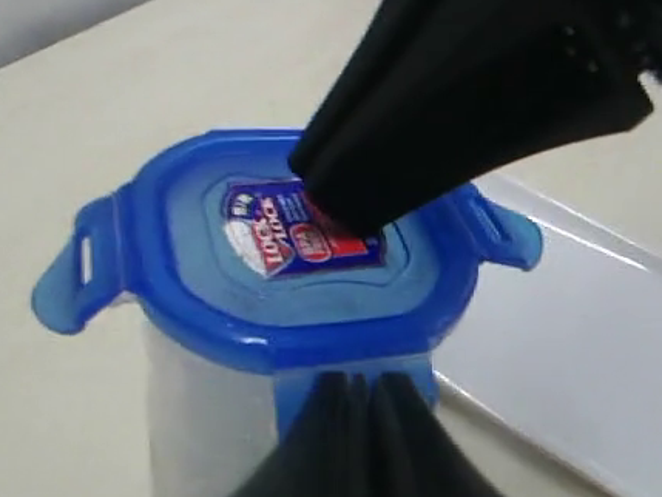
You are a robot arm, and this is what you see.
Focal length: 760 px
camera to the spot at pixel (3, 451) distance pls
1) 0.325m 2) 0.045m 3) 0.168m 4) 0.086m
1) 0.325m
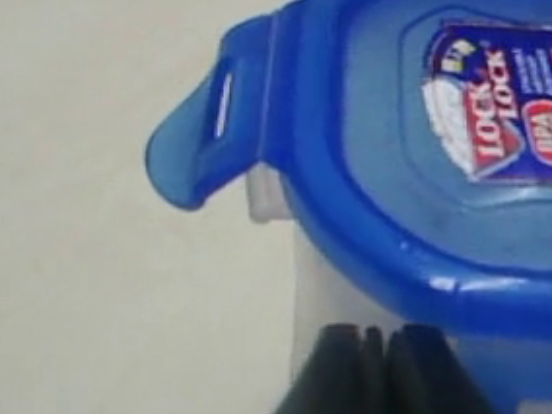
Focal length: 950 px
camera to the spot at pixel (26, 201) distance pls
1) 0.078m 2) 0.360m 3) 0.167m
2) 0.360m
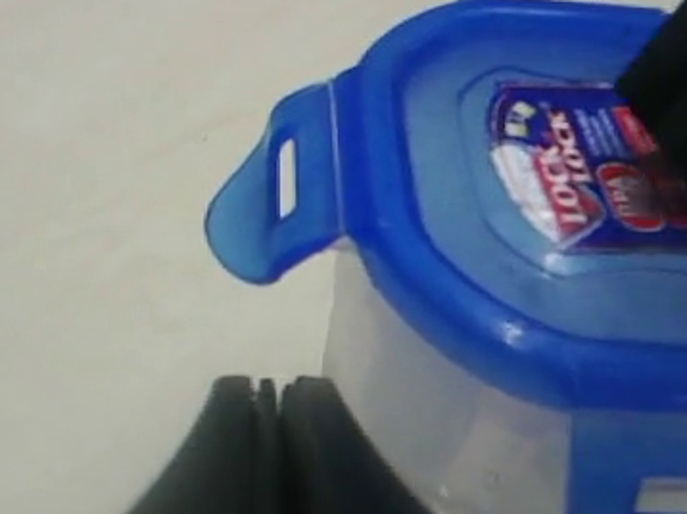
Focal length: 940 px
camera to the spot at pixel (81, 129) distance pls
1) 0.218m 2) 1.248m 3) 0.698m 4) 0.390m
4) 0.390m
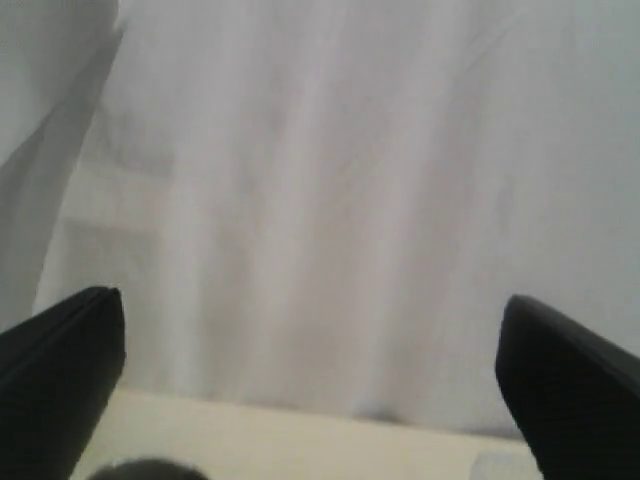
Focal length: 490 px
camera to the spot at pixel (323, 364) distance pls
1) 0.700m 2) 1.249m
1) 0.700m
